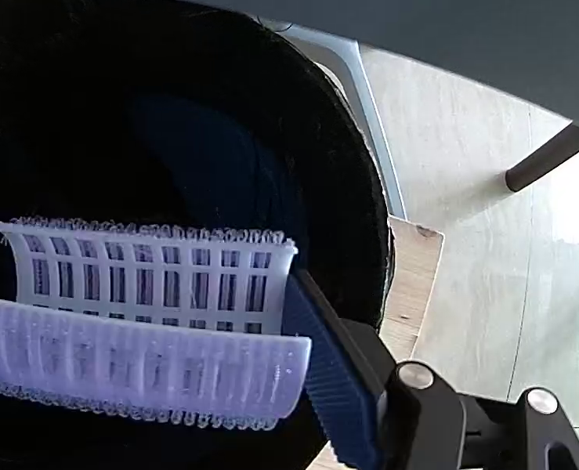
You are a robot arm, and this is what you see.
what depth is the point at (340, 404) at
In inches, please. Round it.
3 inches.
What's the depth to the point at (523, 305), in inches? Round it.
39 inches.
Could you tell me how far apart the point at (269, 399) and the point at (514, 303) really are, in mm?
1042 millimeters.
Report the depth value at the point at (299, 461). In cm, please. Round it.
15 centimeters.
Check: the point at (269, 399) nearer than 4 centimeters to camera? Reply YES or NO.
NO.
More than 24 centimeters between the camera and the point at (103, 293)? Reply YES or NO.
NO.
